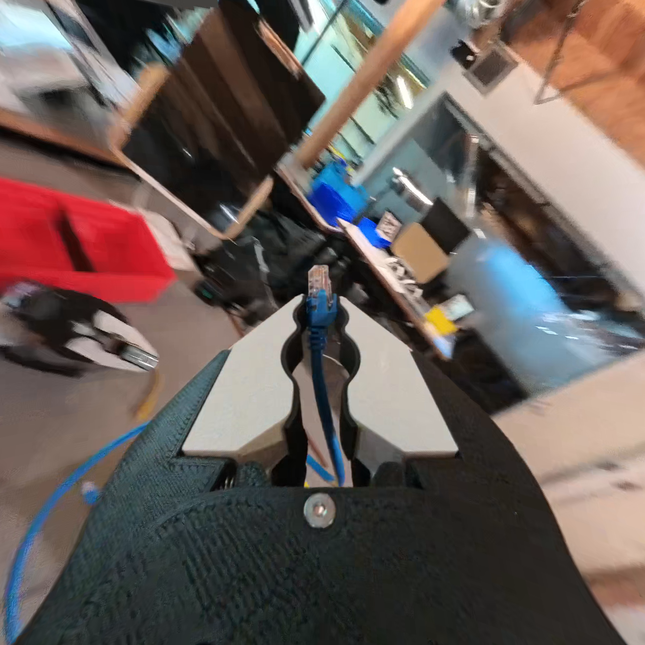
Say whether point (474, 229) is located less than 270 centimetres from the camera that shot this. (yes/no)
No
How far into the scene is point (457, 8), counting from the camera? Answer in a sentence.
The camera is separated from point (457, 8) by 248 centimetres.
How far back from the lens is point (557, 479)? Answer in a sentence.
From the lens, point (557, 479) is about 341 centimetres away.
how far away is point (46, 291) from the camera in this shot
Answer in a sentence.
The photo places point (46, 291) at a depth of 32 centimetres.
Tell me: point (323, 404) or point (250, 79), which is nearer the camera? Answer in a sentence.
In the depth comparison of point (323, 404) and point (250, 79), the closer one is point (323, 404).
